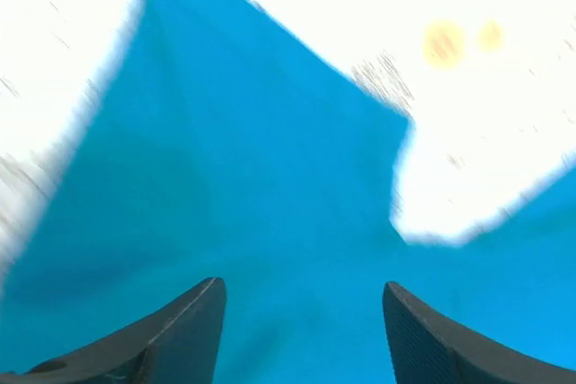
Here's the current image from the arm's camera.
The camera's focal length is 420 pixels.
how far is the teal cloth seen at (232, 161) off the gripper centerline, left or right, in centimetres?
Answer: left by 3.7
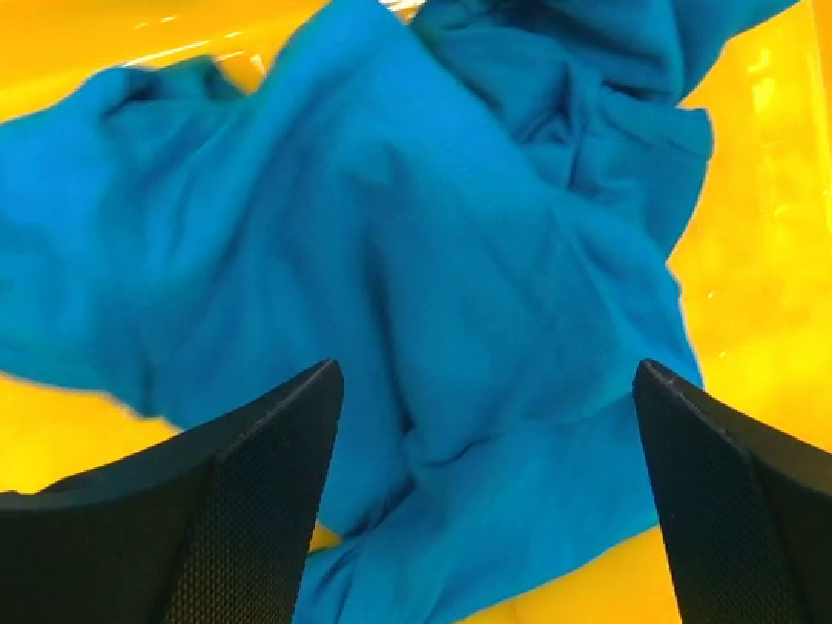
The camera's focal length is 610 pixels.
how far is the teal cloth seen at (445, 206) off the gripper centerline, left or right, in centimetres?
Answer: left by 1.0
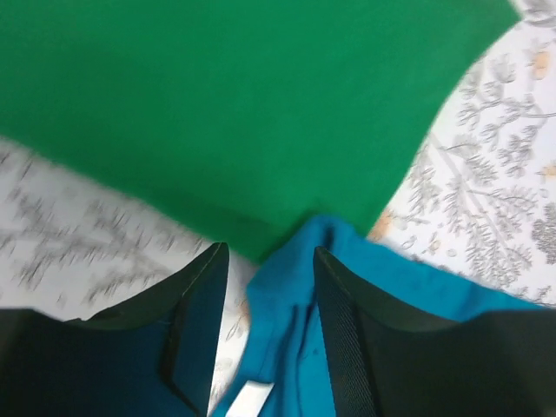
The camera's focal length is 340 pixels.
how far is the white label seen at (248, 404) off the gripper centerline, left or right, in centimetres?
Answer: left by 1.2
